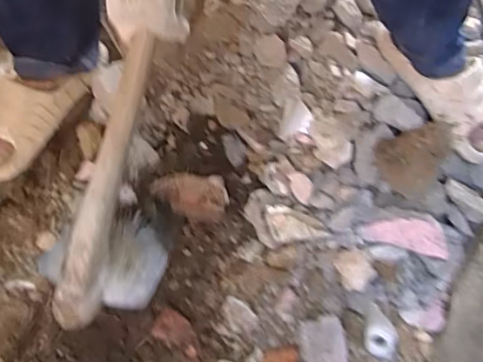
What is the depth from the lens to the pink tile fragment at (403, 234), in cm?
80.9
